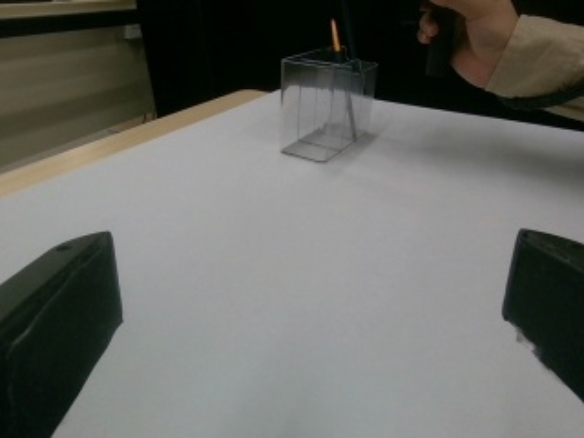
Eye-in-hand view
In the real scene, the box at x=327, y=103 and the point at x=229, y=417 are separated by 30.9 cm, point to point.
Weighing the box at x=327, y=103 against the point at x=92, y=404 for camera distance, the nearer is the point at x=92, y=404.
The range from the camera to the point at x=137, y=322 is 22.8 cm.
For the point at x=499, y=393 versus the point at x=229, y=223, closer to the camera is the point at x=499, y=393.
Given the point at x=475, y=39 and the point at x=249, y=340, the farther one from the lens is the point at x=475, y=39.
